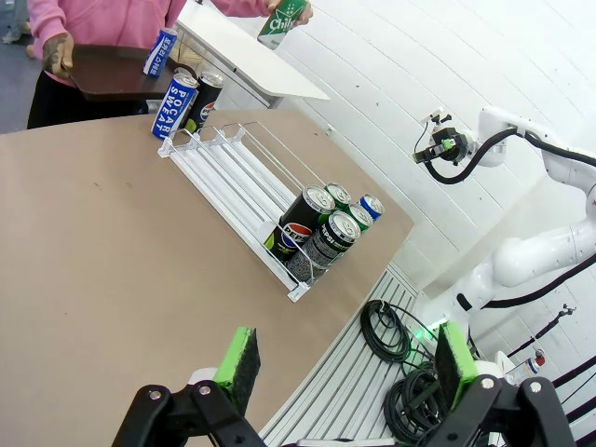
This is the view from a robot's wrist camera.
the black can at (311, 209) width across: 5 centimetres.
3D dist the black can at (311, 209) to the blue can at (369, 202): 17 centimetres.
closest to lens, the black can at (311, 209) or the blue can at (369, 202): The black can.
the black can at (311, 209) estimated length: 14 centimetres.
